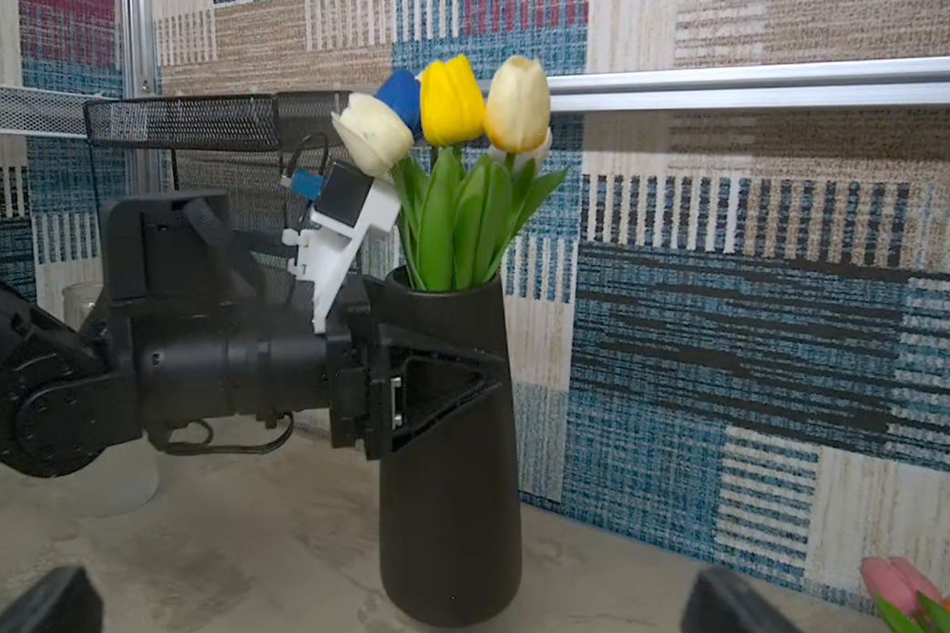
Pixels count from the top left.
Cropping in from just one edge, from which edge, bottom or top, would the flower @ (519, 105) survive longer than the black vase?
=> bottom
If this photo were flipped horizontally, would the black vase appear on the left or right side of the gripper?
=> left
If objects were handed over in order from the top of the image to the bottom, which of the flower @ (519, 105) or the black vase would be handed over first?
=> the flower
